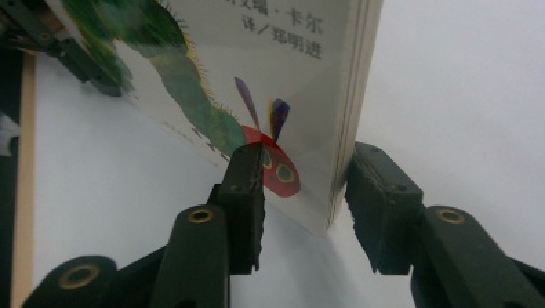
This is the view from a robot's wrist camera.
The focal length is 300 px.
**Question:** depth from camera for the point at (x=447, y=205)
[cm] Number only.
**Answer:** 13.8

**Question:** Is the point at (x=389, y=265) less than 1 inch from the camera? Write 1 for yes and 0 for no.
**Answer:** 0

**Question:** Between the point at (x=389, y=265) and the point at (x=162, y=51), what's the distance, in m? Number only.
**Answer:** 0.097

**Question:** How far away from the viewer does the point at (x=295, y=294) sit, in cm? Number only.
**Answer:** 12.7

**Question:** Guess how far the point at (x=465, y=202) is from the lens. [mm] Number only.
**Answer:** 138

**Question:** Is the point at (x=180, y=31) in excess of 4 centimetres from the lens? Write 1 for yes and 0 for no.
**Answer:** 1

